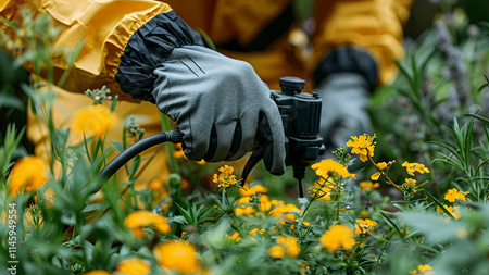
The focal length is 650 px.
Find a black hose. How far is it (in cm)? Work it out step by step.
Position in the image: (133, 153)
Edges: (86, 187), (177, 128)
Size in pixels = √((177 − 86)² + (187 − 128)²) = 108 px
Physical size ≈ 9.4 cm
Depth = focal length × physical size ÷ size in pixels = 650 × 9.4 ÷ 108 = 56.6 cm
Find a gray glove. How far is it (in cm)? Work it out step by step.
Position in the image: (220, 107)
Edges: (164, 62), (284, 160)
Size in pixels = √((284 − 164)² + (160 − 62)²) = 155 px
Physical size ≈ 15.0 cm
Depth = focal length × physical size ÷ size in pixels = 650 × 15.0 ÷ 155 = 62.9 cm
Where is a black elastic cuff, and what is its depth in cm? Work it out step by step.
Position in the image: (152, 52)
Edges: (122, 89), (179, 17)
Size in pixels = √((179 − 122)² + (89 − 17)²) = 92 px
Physical size ≈ 9.5 cm
Depth = focal length × physical size ÷ size in pixels = 650 × 9.5 ÷ 92 = 67.1 cm
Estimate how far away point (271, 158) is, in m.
0.625
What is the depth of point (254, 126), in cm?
63.1
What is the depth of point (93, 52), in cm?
67.3
